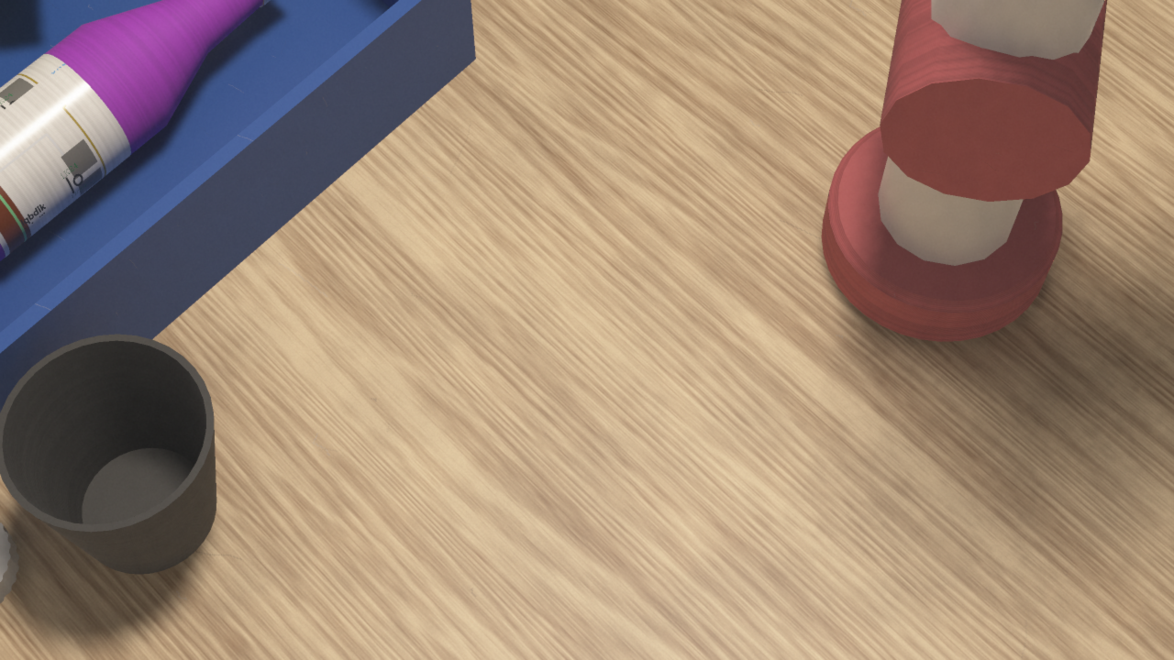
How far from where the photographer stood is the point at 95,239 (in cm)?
86.6

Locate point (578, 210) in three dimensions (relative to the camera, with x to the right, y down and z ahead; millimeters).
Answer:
(-4, -57, 877)

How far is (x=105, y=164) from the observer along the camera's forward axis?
0.853 m

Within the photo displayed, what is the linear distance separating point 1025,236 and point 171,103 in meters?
0.398

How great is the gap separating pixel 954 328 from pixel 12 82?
17.34 inches

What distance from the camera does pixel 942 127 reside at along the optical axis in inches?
28.09

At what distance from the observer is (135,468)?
0.810 metres

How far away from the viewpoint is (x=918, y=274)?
82.1 cm

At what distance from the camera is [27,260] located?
860mm

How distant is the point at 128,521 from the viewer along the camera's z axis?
71.6 centimetres

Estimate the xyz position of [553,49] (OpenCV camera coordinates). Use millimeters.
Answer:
(-17, -140, 922)

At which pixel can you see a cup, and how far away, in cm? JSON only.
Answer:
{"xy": [115, 450], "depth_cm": 80.8}

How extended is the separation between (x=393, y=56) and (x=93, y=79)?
0.445 feet

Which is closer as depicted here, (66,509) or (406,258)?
(66,509)

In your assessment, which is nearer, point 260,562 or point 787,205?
point 260,562

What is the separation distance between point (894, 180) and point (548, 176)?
174mm

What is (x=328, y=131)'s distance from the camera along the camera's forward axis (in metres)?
0.851

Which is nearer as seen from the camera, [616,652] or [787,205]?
[616,652]
